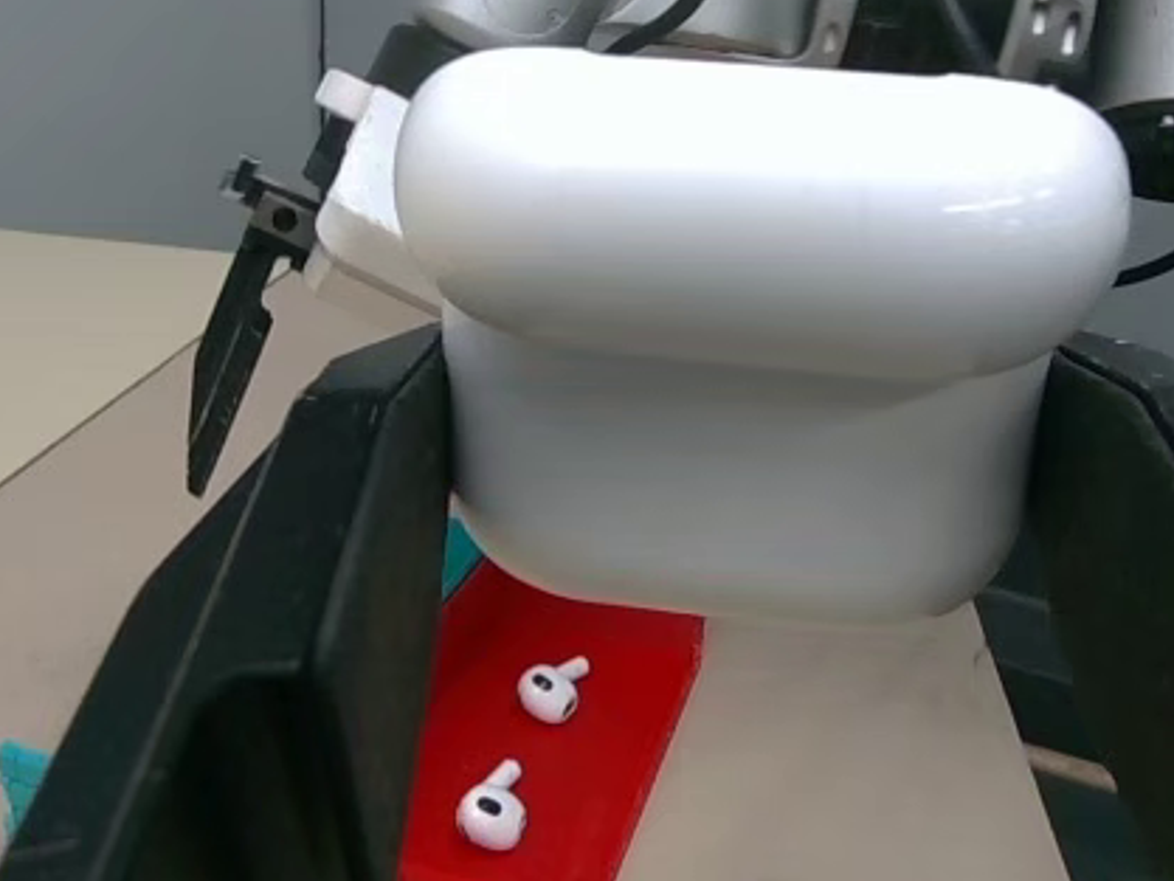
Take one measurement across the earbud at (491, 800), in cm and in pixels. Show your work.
True size ≈ 2.0 cm
Edges: (491, 772), (491, 848)
Size in pixels = 848 − 772 = 76 px
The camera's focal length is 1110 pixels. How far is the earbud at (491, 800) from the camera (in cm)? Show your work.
Depth = focal length × true size / size in pixels = 1110 × 2.0 / 76 = 29.2 cm
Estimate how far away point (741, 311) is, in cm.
7.8
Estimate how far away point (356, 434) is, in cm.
7.9
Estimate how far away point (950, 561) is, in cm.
9.1
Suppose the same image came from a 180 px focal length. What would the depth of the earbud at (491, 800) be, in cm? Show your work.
Depth = focal length × true size / size in pixels = 180 × 2.0 / 76 = 4.7 cm
